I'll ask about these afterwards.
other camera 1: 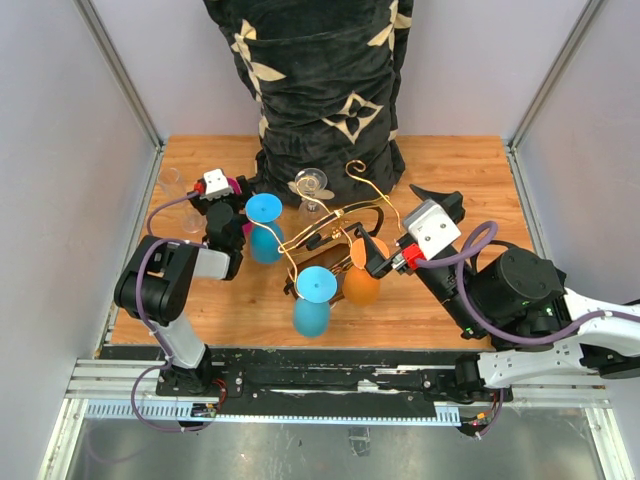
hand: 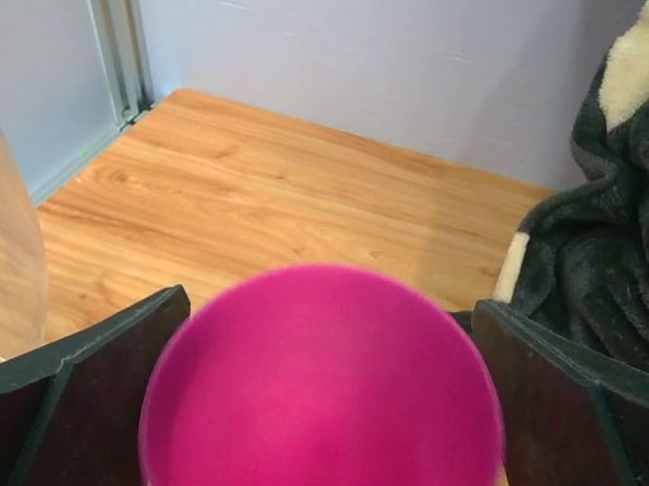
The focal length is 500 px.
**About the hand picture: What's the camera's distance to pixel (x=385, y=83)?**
About 44.7cm

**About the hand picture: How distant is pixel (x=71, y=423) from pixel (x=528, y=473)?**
About 9.4cm

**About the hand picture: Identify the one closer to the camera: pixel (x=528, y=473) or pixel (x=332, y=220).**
Pixel (x=528, y=473)

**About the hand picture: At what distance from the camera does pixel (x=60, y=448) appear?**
About 8.4cm

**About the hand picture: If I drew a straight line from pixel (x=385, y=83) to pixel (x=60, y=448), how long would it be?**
About 41.7cm

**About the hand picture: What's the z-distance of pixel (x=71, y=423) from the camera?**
About 8.7cm

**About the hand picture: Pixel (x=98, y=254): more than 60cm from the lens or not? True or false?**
False

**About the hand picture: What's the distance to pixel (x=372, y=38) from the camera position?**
About 42.4cm

